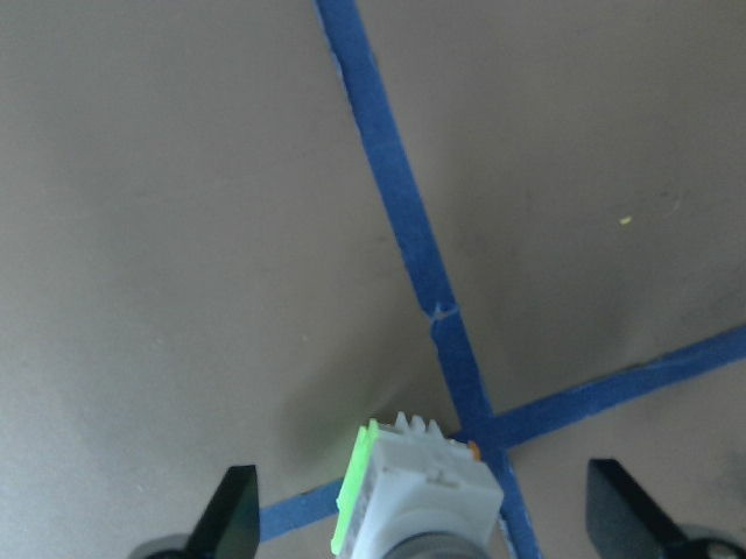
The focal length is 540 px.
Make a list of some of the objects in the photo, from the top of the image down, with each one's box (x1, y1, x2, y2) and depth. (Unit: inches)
blue tape: [316, 0, 492, 429]; 5.3 in
blue tape: [480, 327, 746, 448]; 6.2 in
blue tape: [483, 447, 542, 559]; 6.4 in
blue tape: [260, 480, 342, 543]; 6.1 in

